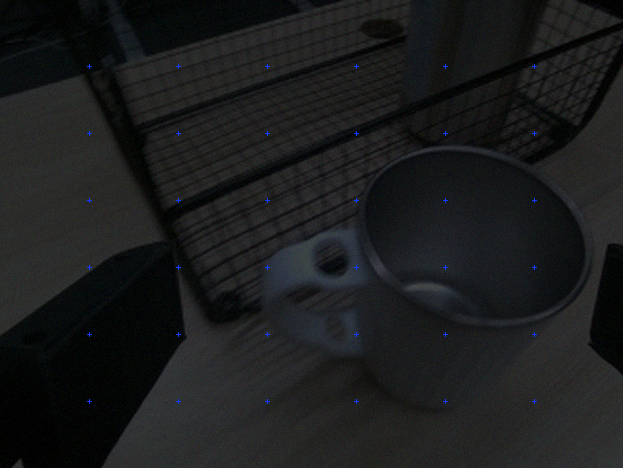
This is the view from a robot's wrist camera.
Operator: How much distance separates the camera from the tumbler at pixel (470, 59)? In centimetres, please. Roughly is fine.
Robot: Approximately 26cm.
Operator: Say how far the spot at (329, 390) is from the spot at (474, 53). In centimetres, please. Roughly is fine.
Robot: roughly 22cm
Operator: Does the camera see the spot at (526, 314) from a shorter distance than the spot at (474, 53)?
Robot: Yep.
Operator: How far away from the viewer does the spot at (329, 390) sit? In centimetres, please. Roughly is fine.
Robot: Looks like 22cm.
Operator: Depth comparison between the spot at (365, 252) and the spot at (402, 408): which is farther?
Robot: The spot at (402, 408).
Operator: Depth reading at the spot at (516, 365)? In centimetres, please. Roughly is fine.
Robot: About 22cm.
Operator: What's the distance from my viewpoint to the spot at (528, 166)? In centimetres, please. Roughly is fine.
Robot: Maybe 17cm.
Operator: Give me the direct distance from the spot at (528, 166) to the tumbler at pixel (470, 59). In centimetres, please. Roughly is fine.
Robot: That's roughly 13cm.
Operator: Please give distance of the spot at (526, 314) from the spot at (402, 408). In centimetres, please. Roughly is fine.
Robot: Around 8cm.
